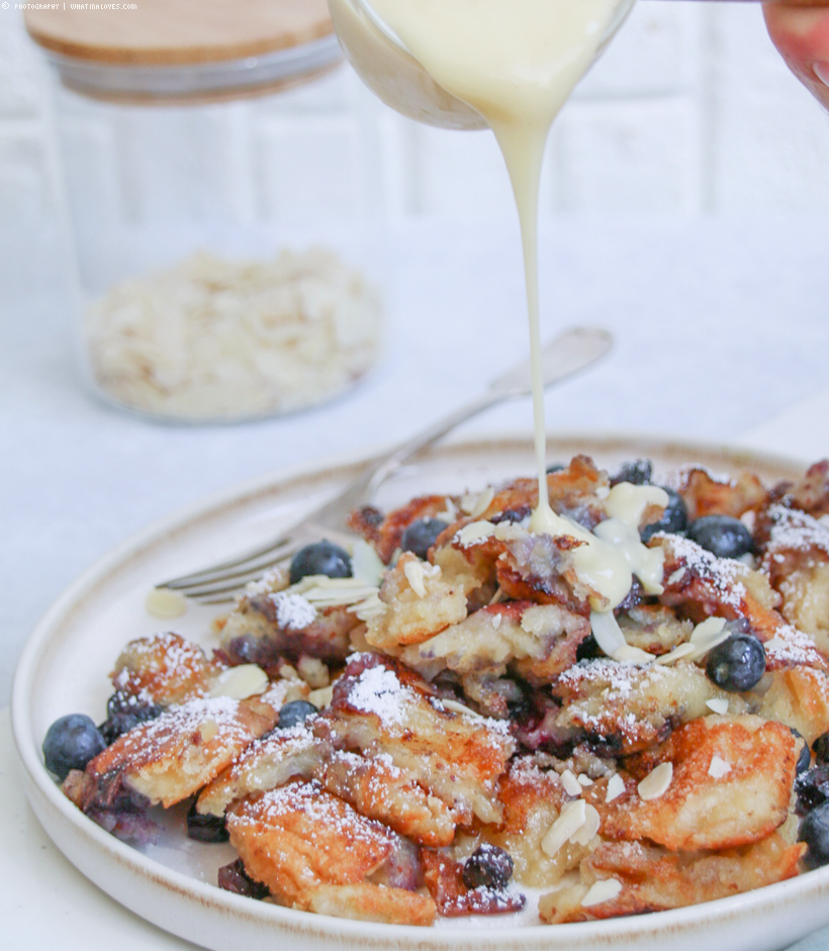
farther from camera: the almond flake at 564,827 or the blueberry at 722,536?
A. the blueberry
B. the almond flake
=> A
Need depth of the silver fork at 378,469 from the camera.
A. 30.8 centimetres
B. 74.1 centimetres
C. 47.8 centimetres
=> C
